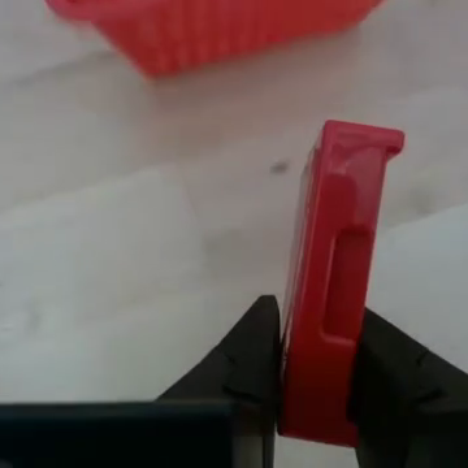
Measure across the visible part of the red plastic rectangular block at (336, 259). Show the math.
Physical size ≈ 6.0 cm
Edges: (309, 438), (358, 125)
Size in the image = √((358 − 309)² + (438 − 125)²) = 317 px
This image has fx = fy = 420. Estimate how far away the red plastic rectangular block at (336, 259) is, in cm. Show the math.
Distance = focal length × physical size / size in the image = 420 × 6.0 / 317 = 7.9 cm
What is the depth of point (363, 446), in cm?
7.8
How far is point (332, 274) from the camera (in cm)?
7.9
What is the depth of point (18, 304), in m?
0.143
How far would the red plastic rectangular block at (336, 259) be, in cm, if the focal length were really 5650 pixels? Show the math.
Distance = focal length × physical size / size in the image = 5650 × 6.0 / 317 = 106.9 cm
